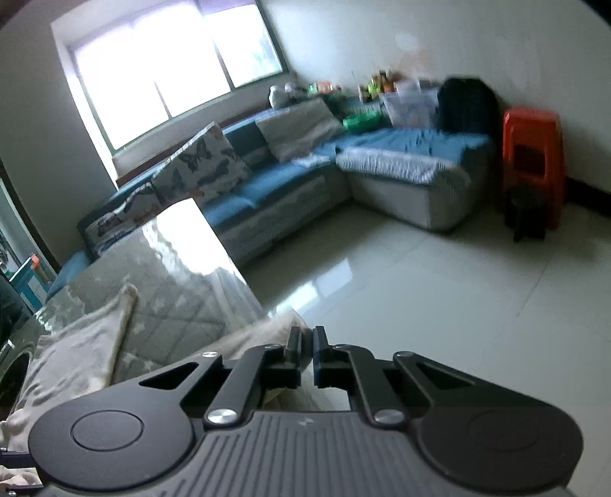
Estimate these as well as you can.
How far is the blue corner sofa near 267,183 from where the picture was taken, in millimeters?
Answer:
1662 millimeters
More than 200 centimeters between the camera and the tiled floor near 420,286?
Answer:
no
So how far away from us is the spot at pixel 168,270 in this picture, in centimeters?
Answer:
39.4 centimeters
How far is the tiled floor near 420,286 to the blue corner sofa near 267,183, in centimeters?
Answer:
107.4 centimeters
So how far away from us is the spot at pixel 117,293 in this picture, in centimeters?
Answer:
40.9 centimeters
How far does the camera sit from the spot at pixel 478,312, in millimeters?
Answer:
896 millimeters
